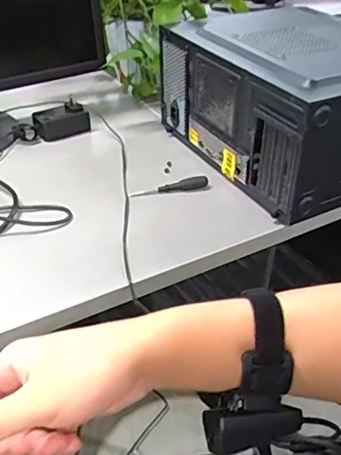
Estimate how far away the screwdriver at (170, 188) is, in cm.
71.3
